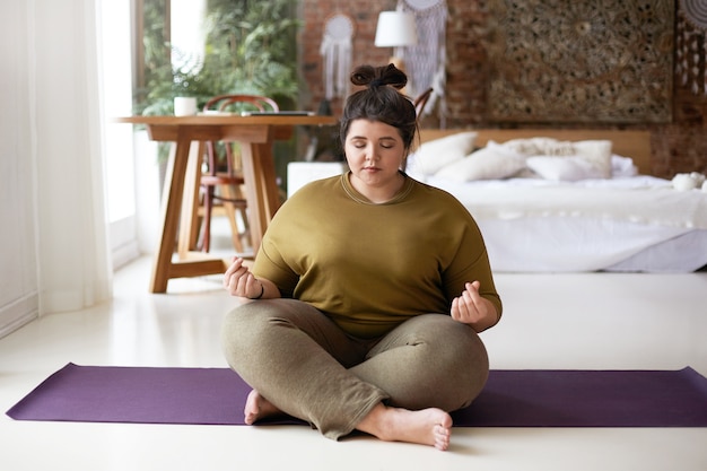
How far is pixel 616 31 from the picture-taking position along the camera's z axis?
7039mm

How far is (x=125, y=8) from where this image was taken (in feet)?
17.6

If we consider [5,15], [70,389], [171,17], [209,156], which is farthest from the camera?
[171,17]

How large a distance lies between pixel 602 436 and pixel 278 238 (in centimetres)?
92

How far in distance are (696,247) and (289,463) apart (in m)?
3.38

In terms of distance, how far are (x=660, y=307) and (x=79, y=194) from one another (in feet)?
7.69

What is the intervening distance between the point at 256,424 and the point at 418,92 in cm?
498

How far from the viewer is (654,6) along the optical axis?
23.0 ft

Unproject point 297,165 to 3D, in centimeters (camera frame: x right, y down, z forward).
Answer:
(-29, -37, 520)

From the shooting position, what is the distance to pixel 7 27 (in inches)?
130

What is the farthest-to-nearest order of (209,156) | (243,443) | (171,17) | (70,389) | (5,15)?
(171,17), (209,156), (5,15), (70,389), (243,443)

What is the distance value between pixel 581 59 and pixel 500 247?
2674 millimetres

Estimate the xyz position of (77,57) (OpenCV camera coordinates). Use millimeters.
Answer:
(-1043, -674, 3719)

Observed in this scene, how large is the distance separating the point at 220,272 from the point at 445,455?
8.26 ft

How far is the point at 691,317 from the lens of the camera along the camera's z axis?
377 centimetres

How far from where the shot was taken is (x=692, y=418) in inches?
95.7

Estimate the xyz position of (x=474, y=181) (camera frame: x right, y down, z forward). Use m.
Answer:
(0.69, -0.31, 5.61)

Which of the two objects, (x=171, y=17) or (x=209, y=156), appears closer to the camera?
(x=209, y=156)

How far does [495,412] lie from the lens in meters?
2.46

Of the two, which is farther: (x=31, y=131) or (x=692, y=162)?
(x=692, y=162)

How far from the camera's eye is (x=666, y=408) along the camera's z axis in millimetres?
2518

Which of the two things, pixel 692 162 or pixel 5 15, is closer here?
pixel 5 15

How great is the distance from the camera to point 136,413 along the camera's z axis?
243 centimetres
